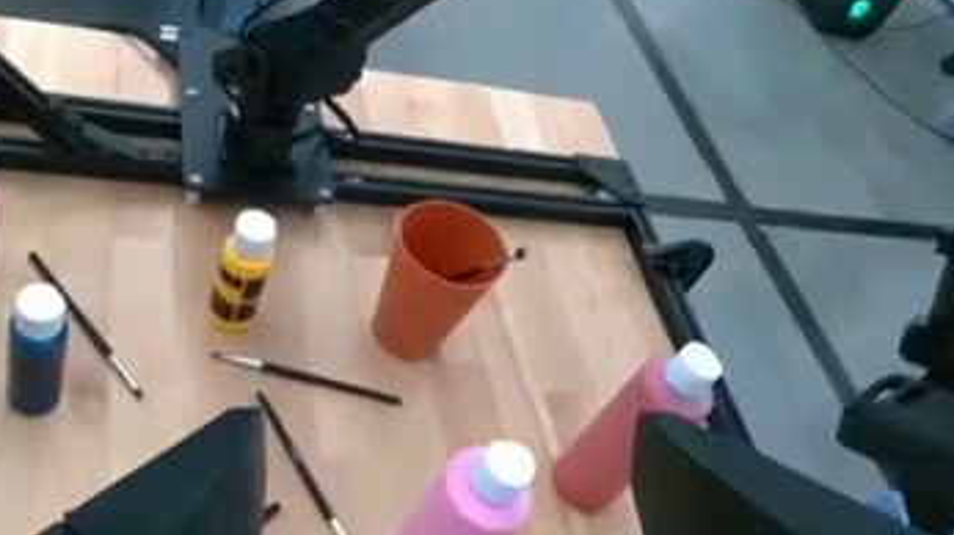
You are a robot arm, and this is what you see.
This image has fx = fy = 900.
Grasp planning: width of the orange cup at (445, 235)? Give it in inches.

approximately 2.7 inches

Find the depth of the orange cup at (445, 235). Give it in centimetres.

approximately 66.3 centimetres

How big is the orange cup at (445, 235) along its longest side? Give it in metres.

approximately 0.116 metres

